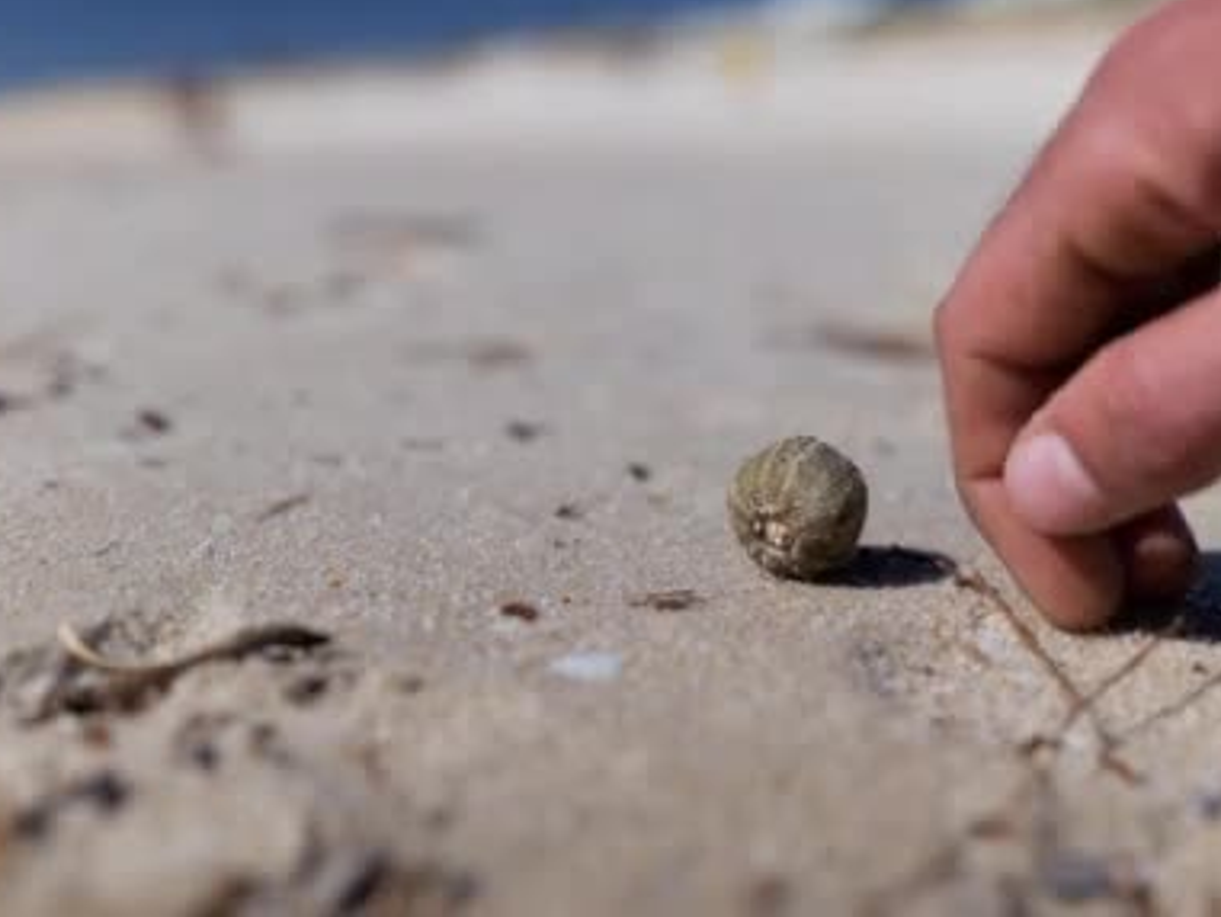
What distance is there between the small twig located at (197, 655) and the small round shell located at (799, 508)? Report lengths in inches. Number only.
3.5
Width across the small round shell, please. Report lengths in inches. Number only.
0.8
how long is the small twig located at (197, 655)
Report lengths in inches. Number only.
1.2
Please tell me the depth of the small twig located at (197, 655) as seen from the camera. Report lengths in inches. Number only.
9.3
